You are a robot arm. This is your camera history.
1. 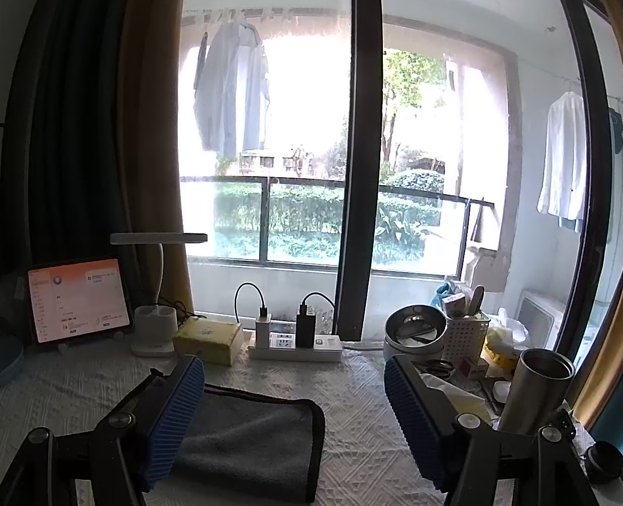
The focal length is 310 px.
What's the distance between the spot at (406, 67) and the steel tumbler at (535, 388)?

Approximately 78.8 in.

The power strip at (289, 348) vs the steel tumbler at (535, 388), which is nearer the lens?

The steel tumbler.

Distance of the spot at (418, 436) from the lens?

Approximately 3.1 in.

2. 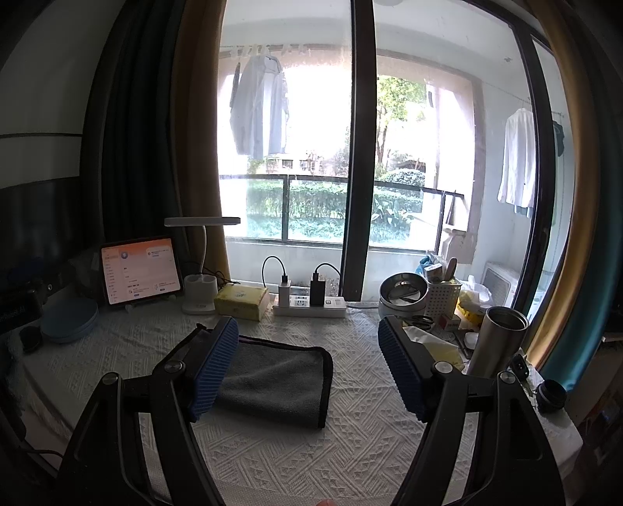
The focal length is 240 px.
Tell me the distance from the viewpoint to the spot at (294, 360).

Approximately 16.8 in.

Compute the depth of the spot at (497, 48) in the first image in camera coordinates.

Approximately 62.3 in.

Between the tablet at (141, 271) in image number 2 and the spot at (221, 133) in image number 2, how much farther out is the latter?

Approximately 4.9 in.

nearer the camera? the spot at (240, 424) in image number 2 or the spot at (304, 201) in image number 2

The spot at (240, 424) in image number 2.

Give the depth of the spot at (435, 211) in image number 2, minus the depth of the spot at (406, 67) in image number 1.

14.1 in.

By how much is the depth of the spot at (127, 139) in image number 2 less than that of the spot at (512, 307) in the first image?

60.2 in.

